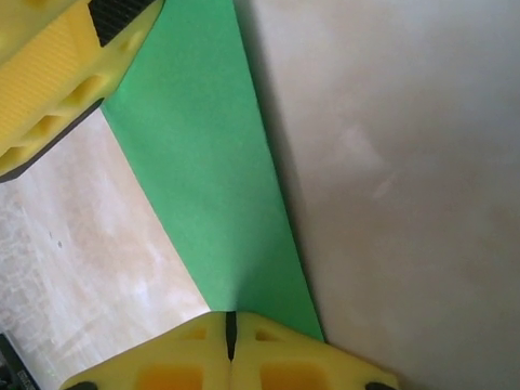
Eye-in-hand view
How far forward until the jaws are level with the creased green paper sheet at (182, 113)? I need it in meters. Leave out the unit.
0.013
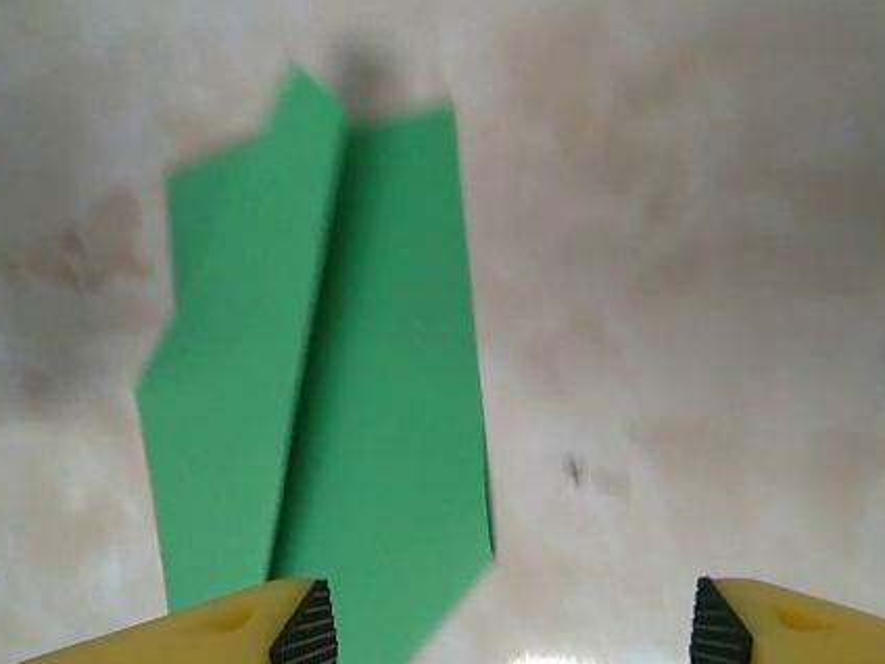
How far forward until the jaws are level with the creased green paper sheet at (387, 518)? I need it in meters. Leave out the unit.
0.078
